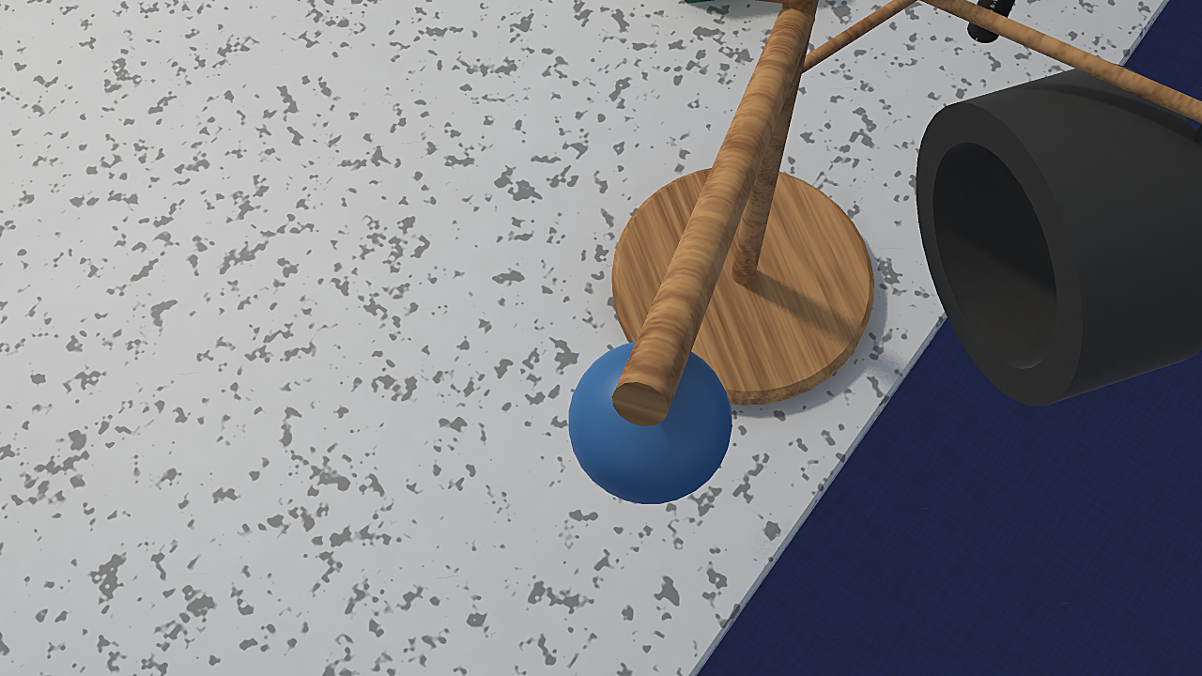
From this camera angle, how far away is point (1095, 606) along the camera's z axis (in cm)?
113.7

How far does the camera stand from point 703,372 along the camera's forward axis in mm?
274

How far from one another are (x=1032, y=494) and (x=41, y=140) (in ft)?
3.16

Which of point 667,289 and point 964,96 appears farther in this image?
point 964,96

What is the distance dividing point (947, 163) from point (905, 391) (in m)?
0.87

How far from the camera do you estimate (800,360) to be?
1.844 feet

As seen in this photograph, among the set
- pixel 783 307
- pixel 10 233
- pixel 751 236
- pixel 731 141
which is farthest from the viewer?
pixel 10 233

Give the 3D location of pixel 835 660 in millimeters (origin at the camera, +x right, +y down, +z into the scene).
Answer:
(226, 311, 1120)

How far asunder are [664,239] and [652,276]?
0.071ft

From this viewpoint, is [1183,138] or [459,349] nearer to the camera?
[1183,138]

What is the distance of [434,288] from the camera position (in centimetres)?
59.7

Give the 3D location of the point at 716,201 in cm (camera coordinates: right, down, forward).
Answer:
(3.0, -3.5, 29.9)

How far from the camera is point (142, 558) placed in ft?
1.78

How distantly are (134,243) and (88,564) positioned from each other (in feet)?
0.56

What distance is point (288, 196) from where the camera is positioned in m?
0.62

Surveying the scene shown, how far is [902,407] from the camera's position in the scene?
122.4cm

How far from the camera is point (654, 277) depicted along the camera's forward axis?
0.58 metres

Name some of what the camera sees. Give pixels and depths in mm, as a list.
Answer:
- ball (654, 449): 264 mm
